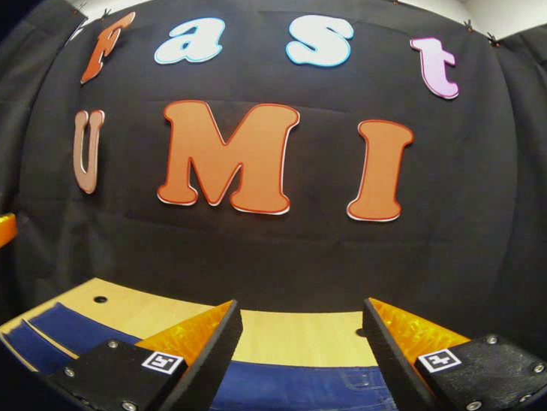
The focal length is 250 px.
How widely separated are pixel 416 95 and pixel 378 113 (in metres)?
0.13

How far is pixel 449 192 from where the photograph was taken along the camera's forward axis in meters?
0.53

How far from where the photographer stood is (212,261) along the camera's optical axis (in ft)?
2.08

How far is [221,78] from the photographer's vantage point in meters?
0.49

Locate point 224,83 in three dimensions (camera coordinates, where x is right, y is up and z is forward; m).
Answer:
(-0.123, 0.323, 0.491)

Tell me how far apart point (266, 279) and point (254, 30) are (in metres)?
0.75

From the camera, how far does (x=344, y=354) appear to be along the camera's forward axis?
465 millimetres

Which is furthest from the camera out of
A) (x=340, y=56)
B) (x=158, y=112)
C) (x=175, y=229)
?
(x=175, y=229)

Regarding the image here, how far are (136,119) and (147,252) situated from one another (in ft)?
1.41

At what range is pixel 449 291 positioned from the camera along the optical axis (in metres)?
0.61

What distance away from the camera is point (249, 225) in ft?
1.93

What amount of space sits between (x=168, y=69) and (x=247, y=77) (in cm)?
22.5

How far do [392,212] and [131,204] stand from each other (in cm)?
71.2

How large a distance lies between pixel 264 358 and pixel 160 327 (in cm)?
30.4

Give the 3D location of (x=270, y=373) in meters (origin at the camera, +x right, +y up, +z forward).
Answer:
(-0.019, -0.410, 0.394)

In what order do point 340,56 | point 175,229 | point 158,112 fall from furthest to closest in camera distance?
point 175,229 > point 158,112 > point 340,56

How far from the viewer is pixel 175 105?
507 millimetres

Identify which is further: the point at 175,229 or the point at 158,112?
the point at 175,229

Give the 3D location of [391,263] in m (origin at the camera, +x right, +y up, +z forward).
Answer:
(0.335, -0.193, 0.610)

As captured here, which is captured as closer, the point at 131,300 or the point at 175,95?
the point at 175,95

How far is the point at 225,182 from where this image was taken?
555 millimetres

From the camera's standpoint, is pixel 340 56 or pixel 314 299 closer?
pixel 340 56

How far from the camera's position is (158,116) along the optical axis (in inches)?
20.51
